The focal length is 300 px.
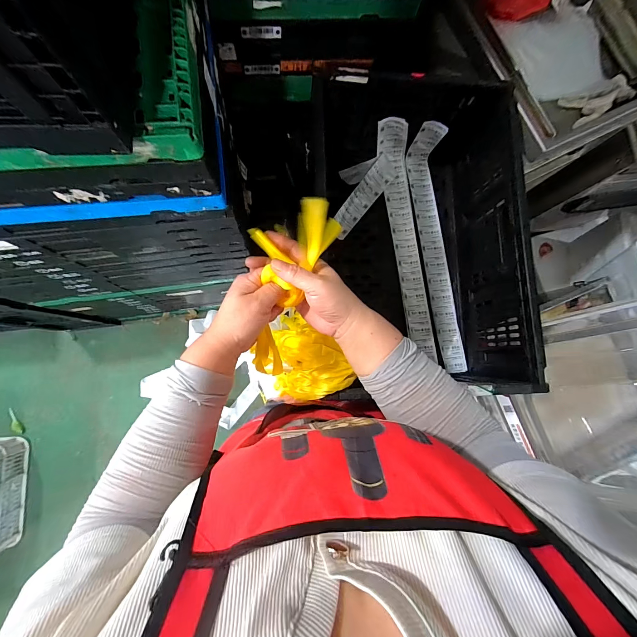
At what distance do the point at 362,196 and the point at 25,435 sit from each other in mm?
1501

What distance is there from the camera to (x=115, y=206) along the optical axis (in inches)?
16.28

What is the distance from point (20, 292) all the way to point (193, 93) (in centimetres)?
67.0

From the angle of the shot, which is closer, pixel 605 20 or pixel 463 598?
pixel 463 598

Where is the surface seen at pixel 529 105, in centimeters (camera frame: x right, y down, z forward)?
(44.4, -44.9, 62.1)

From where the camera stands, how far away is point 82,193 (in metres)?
0.375

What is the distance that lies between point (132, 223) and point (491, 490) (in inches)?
22.09

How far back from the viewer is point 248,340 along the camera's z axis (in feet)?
1.094

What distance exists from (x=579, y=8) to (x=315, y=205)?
960 mm

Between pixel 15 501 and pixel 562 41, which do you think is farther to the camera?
pixel 15 501

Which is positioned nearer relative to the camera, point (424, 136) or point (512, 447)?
point (512, 447)

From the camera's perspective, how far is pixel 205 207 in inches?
17.62

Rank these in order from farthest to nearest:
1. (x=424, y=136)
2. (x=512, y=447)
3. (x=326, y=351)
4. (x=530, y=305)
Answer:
(x=424, y=136), (x=530, y=305), (x=326, y=351), (x=512, y=447)

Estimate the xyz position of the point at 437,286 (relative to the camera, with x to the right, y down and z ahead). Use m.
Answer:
(0.285, -0.076, 0.710)

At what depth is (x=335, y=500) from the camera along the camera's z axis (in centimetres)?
19.2

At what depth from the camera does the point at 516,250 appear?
542 millimetres

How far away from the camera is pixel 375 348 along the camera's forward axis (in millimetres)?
340

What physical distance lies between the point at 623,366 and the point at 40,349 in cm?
197.4

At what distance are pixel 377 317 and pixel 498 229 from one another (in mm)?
416

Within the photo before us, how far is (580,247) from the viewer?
4.042 feet

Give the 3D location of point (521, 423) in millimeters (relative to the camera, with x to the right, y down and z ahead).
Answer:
(444, 230, 644)

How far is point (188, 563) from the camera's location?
16.4cm

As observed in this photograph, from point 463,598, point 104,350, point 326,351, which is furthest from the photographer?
point 104,350
